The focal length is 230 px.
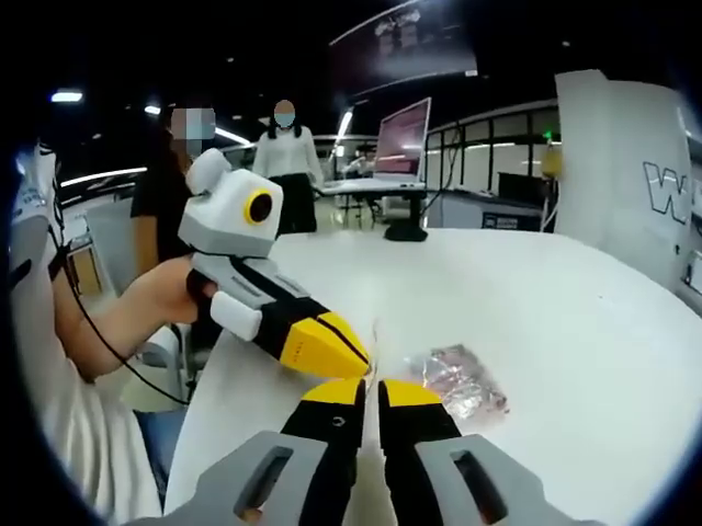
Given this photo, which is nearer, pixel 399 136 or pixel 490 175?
pixel 399 136

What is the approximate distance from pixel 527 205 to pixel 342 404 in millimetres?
2833

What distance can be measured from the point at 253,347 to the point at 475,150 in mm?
5071

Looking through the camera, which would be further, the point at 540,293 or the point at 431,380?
the point at 540,293

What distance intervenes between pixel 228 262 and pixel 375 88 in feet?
2.329

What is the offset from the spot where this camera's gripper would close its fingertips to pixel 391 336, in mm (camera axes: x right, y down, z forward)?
(15, 8, 92)

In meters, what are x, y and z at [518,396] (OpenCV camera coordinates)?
(0.125, 0.101, 0.137)

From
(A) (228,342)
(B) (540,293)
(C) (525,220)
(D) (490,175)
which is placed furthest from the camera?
(D) (490,175)

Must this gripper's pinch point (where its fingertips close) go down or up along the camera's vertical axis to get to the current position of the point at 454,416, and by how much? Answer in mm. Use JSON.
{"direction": "down", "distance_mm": 47}

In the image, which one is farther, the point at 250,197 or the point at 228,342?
the point at 228,342

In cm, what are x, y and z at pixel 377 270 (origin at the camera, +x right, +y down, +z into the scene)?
(2.2, -0.4, 37.4)

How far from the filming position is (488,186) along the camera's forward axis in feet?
12.330

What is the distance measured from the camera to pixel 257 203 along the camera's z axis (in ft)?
0.490

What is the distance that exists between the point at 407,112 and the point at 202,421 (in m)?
0.793

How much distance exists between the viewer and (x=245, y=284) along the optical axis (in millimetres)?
131

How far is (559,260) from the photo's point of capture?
0.450 meters

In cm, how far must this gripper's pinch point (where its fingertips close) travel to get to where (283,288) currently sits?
8.6

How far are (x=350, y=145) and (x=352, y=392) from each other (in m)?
5.749

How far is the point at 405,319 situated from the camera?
0.808 feet

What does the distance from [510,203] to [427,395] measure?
8.581ft

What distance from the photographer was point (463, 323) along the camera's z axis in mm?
237

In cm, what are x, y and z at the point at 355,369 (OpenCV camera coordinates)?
(-0.5, 5.6, 12.5)

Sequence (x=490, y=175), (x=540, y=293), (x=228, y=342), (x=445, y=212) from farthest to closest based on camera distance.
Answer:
1. (x=490, y=175)
2. (x=445, y=212)
3. (x=540, y=293)
4. (x=228, y=342)

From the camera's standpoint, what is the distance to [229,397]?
140mm

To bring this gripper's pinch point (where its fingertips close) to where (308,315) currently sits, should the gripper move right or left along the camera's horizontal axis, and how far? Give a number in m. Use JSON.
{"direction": "left", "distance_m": 0.045}

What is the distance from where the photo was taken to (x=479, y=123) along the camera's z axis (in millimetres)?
3515

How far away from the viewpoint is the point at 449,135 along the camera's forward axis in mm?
4442
